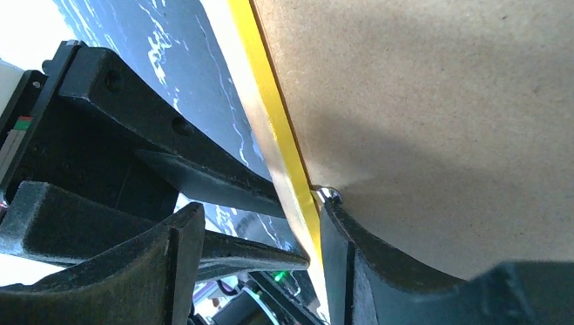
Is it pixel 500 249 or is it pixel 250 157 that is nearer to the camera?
pixel 500 249

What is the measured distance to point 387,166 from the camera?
11.1 centimetres

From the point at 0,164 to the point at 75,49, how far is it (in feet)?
0.154

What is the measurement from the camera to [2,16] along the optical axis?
16.20 inches

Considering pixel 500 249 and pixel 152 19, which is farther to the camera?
pixel 152 19

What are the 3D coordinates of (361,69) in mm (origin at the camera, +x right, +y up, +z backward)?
(19, 23, -96)

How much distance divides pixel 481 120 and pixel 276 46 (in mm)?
63

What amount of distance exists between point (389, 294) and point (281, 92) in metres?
0.084

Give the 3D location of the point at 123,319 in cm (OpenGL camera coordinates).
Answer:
(-3.1, -2.9, -6.9)

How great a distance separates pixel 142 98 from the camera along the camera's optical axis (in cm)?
14.4

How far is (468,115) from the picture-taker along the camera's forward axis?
0.264 feet

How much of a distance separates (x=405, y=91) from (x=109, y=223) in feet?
0.341

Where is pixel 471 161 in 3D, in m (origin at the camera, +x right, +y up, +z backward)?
(0.042, 0.000, -0.087)

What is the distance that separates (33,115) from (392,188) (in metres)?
0.119

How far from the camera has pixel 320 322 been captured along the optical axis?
1.158 feet

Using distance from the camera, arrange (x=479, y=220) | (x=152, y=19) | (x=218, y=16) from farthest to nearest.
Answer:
1. (x=152, y=19)
2. (x=218, y=16)
3. (x=479, y=220)

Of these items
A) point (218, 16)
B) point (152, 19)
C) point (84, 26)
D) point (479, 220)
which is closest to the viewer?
point (479, 220)

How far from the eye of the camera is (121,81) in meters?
0.137

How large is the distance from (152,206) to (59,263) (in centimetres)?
5.8

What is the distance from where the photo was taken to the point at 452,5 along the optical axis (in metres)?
0.070

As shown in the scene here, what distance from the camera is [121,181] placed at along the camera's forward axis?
15.8cm

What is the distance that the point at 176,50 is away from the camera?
0.687ft

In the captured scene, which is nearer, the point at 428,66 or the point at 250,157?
the point at 428,66
